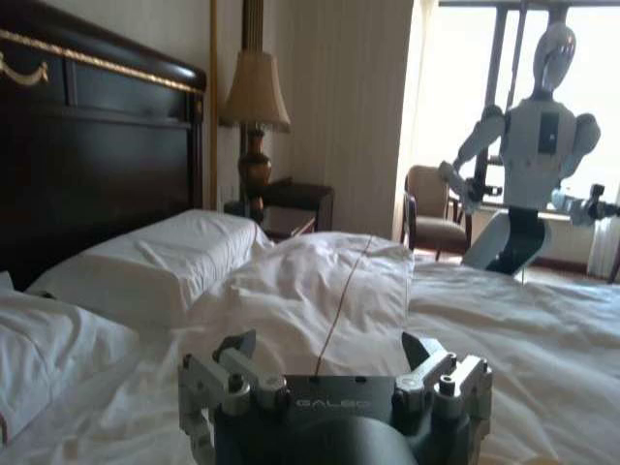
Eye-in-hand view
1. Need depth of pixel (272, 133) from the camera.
Close to 111.7 inches.
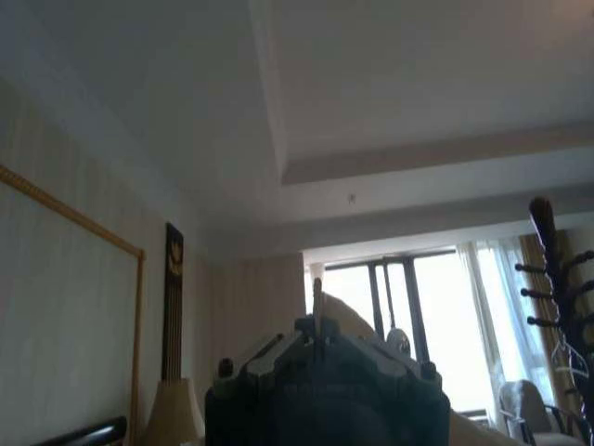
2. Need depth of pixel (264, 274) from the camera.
Close to 148.1 inches.
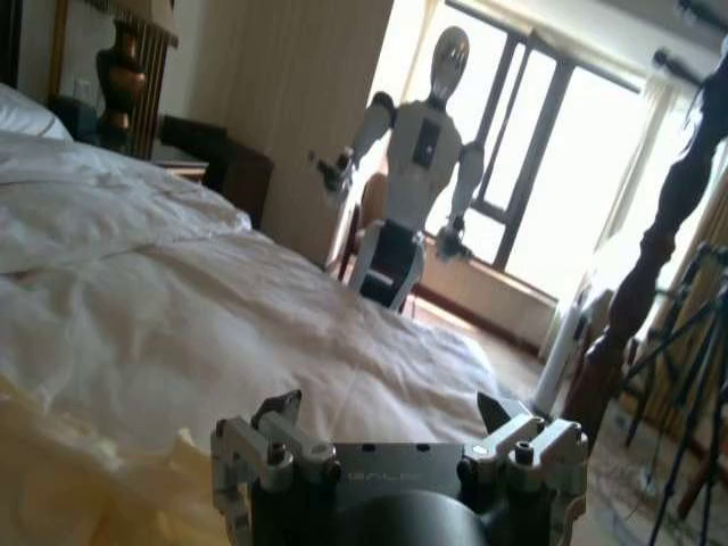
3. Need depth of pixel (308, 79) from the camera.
Close to 122.5 inches.
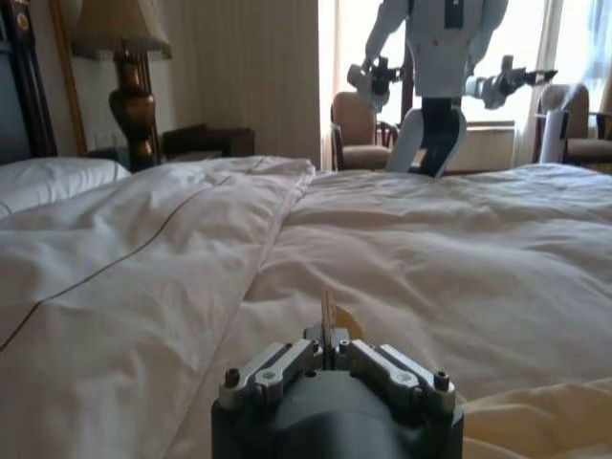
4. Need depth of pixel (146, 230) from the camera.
Close to 21.0 inches.
